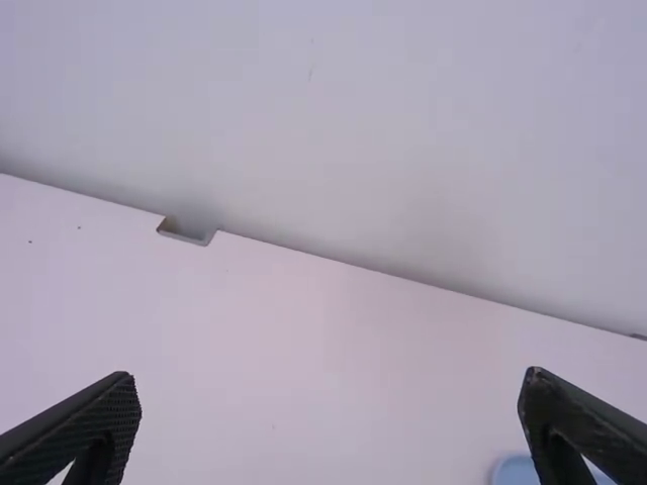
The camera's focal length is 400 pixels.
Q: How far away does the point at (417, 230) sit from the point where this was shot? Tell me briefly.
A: The camera is 44.8cm from the point at (417, 230).
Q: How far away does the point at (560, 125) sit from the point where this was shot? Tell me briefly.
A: The camera is 33.9cm from the point at (560, 125).
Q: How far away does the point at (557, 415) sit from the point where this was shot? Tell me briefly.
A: The camera is 7.9cm from the point at (557, 415).
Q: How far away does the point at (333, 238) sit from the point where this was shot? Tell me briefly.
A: The camera is 48.2cm from the point at (333, 238).
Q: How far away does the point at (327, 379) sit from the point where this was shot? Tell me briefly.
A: The camera is 36.7cm from the point at (327, 379).
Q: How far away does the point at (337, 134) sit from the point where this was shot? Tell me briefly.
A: The camera is 38.9cm from the point at (337, 134).
